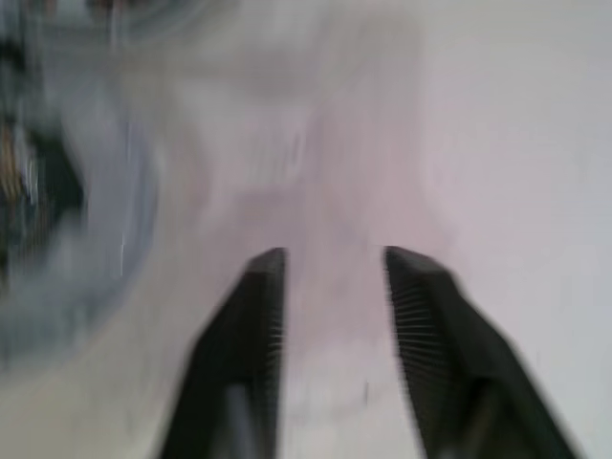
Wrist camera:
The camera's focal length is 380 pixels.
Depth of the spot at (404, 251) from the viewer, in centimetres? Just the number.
9.6
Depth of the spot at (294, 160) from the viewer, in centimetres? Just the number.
17.4
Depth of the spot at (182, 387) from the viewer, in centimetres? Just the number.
6.2
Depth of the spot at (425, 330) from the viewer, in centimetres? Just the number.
7.3
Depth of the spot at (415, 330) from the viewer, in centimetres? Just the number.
7.7
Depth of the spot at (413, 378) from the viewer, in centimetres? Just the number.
7.7
